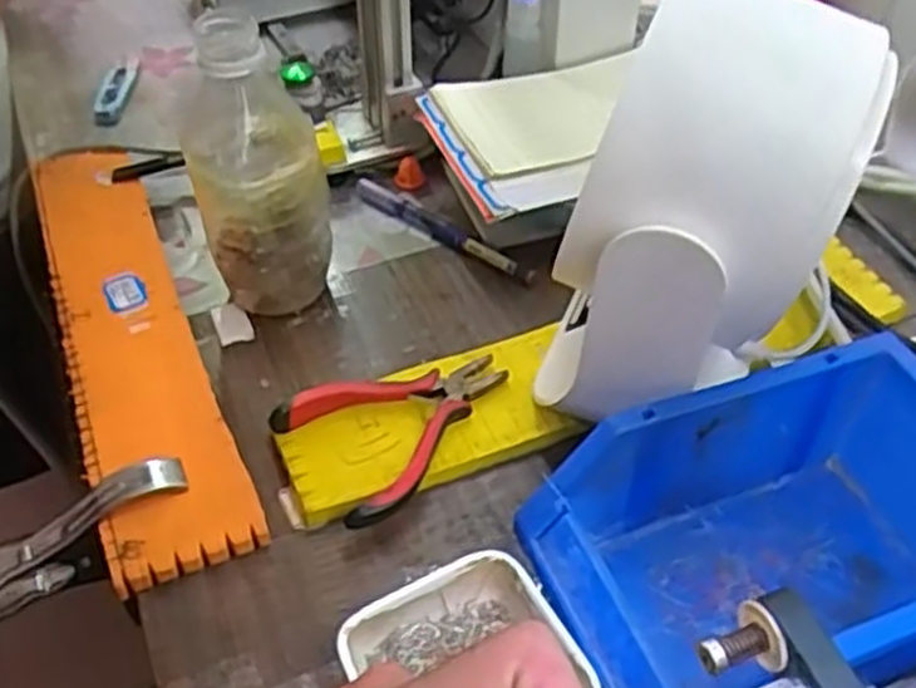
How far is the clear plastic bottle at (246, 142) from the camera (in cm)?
50.9
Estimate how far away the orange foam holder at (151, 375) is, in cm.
53.1
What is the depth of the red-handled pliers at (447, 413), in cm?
46.2
